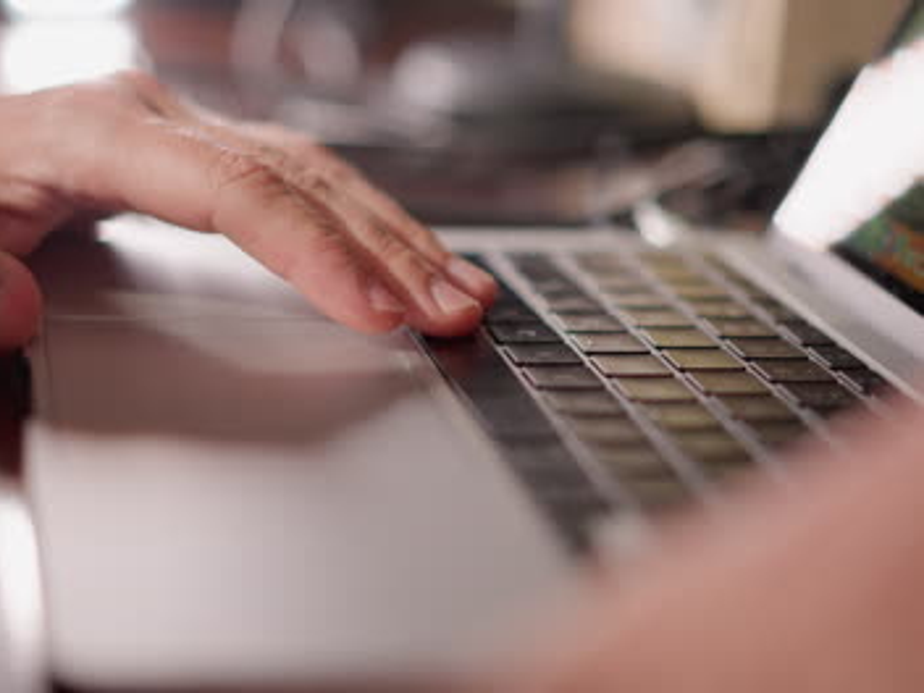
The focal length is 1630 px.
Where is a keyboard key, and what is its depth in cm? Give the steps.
Pixel: (681, 416)
Opposite edges: (644, 410), (717, 421)
Size in the image = √((717 - 644)² + (421 - 410)²) = 74 px
True size ≈ 1.7 cm
Depth = focal length · true size / size in the image = 1630 · 1.7 / 74 = 37.4 cm
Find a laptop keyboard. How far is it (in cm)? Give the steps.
Pixel: (644, 379)
Opposite edges: (450, 379), (885, 384)
Size in the image = √((885 - 450)² + (384 - 379)²) = 435 px
True size ≈ 10.4 cm
Depth = focal length · true size / size in the image = 1630 · 10.4 / 435 = 39.0 cm
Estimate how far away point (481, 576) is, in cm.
30.9
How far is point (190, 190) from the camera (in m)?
0.411
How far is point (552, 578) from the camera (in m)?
0.310
